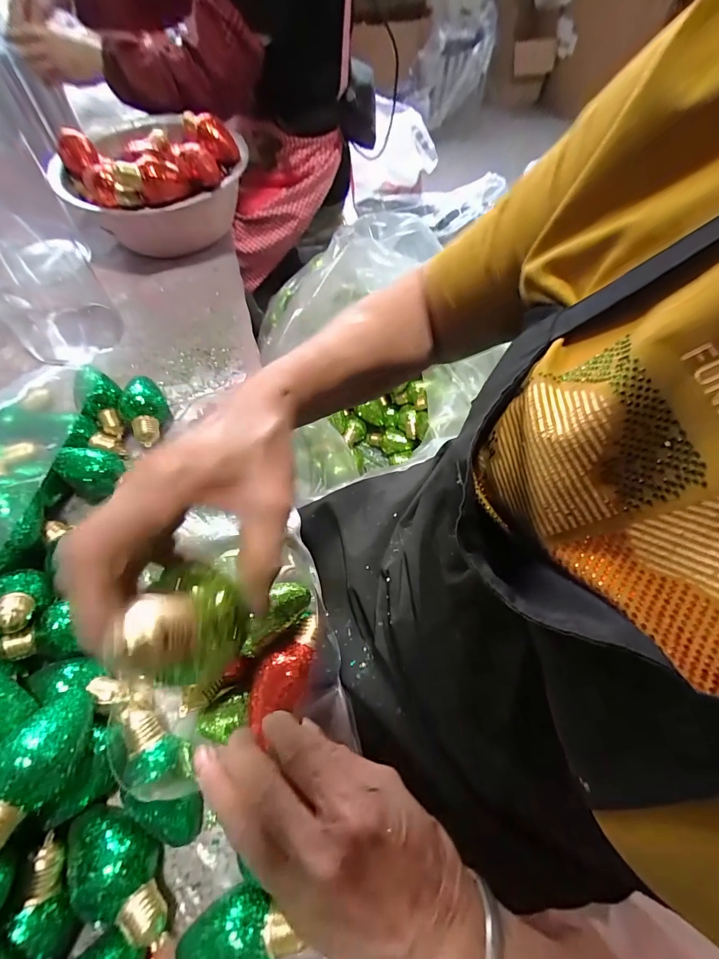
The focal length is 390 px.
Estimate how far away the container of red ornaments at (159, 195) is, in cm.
62.3
